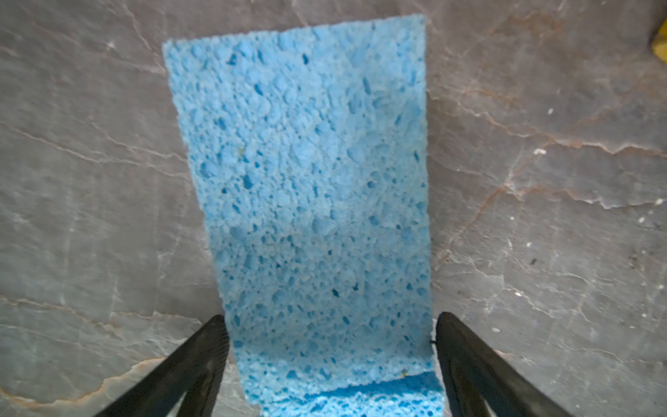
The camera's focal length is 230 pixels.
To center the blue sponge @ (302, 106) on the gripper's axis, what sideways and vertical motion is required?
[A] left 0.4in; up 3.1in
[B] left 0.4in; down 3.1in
A
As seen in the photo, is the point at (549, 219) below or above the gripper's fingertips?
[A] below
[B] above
B
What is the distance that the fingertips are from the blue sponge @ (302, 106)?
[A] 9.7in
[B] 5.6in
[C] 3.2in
C
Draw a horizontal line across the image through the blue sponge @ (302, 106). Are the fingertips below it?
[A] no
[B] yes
B
